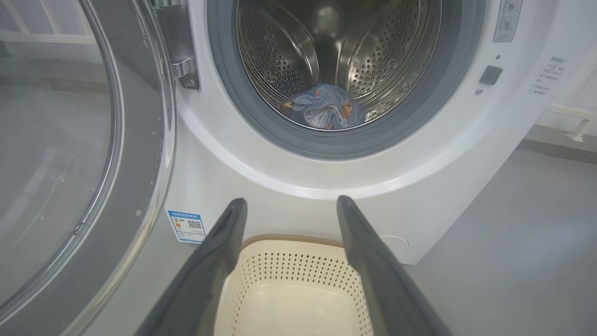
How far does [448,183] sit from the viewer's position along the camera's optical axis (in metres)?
0.372

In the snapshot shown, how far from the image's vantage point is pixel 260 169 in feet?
1.283

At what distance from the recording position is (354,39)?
1.859 feet

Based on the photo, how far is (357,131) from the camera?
1.228 ft

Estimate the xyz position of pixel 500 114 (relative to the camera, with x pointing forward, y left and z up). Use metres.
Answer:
(0.297, -0.273, 0.066)

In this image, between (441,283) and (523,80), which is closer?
(523,80)

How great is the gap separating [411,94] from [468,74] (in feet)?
0.241

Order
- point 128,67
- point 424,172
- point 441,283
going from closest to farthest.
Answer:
point 128,67
point 424,172
point 441,283

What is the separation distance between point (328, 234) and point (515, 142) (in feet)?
1.135

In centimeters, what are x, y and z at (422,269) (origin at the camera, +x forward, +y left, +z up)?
(55.2, -30.6, -26.3)

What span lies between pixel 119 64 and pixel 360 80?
0.549 m

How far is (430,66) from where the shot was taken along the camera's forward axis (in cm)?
30.5

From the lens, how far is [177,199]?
0.425m

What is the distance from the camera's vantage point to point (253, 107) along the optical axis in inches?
12.87

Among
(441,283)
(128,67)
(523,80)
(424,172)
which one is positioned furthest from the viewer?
(441,283)

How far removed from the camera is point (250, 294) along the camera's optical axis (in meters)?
0.461

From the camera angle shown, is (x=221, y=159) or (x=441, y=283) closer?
(x=221, y=159)

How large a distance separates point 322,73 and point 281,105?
0.766 feet

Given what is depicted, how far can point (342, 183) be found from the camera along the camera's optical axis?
0.405m

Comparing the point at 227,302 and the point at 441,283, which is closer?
the point at 227,302

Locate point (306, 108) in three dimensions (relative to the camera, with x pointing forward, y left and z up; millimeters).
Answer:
(439, -17, 106)

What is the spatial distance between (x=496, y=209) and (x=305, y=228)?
2.433 feet

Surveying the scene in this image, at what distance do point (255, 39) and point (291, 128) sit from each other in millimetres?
291
